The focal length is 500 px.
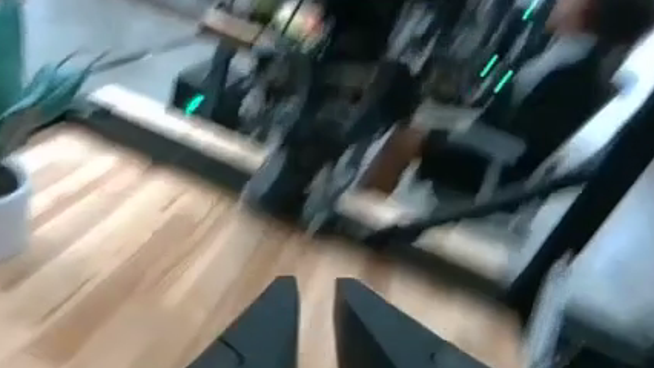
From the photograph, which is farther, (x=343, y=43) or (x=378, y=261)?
(x=378, y=261)

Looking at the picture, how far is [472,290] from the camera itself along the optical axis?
29.93 inches

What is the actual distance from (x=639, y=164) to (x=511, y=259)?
0.772ft

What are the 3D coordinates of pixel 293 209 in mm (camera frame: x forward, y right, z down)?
(743, -51, 39)

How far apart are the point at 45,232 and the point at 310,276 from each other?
328 millimetres

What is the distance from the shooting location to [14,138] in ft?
1.404

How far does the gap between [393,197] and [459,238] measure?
18.5 cm

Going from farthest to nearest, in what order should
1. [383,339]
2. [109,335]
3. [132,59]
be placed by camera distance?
[132,59]
[109,335]
[383,339]

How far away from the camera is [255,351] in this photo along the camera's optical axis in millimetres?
67

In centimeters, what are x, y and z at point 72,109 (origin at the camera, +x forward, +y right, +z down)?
(76.1, -40.4, -11.9)

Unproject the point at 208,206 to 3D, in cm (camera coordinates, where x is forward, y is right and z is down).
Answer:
(70.5, -17.3, 3.2)

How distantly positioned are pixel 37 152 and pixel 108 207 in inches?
5.94

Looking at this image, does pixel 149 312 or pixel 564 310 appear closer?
pixel 149 312

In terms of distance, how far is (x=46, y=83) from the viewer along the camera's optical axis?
42.8 cm

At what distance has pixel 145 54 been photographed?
13.202ft

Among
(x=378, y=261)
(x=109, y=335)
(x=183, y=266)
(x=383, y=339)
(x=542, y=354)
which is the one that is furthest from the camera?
(x=378, y=261)

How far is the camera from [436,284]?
2.479ft

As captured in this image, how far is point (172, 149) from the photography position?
786mm

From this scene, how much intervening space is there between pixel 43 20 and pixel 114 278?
4.173 m

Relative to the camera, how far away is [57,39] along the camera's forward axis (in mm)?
3636

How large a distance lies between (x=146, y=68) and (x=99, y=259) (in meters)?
3.545

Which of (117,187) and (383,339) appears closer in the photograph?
(383,339)

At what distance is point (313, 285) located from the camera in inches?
25.14
